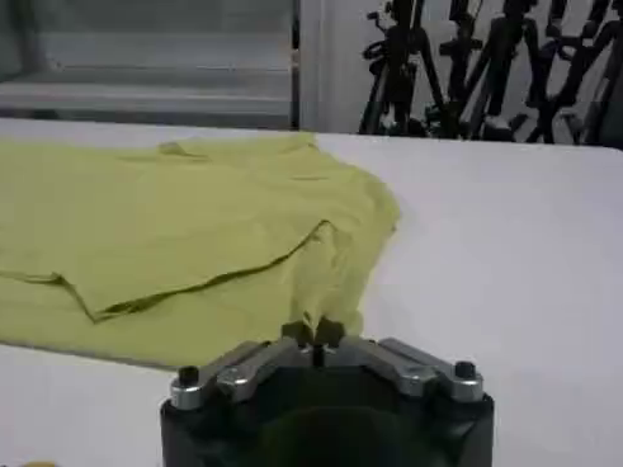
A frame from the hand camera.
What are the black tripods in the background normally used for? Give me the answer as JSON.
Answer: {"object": "tripods", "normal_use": "holding cameras or similar equipment steady"}
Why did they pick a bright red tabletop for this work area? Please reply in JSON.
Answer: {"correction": "The tabletop is not red; it is white.", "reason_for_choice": "The photo doesn't show why it was picked."}
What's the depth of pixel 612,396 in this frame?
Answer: ~7.9 inches.
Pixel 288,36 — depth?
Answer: ~50.0 inches.
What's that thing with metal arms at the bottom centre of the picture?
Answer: A robot-style gripper
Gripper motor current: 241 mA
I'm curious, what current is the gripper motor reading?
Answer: The gripper motor current reads 241 mA.
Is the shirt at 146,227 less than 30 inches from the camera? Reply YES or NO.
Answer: YES.
